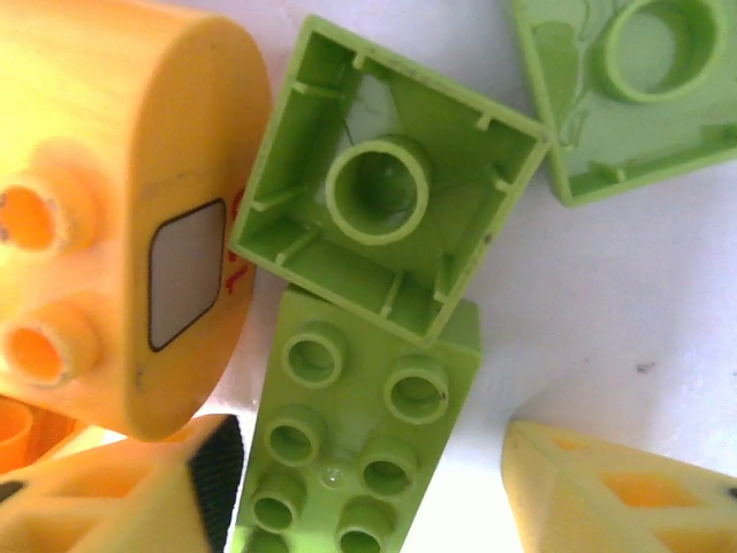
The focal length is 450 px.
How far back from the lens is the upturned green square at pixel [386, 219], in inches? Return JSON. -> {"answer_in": 2.6}
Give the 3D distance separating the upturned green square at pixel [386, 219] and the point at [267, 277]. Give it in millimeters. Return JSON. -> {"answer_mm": 33}
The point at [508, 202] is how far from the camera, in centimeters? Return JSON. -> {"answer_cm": 5.4}
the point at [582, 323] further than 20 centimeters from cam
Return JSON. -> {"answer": false}
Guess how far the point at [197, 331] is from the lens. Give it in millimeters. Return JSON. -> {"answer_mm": 71}
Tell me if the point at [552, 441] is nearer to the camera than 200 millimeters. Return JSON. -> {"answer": true}
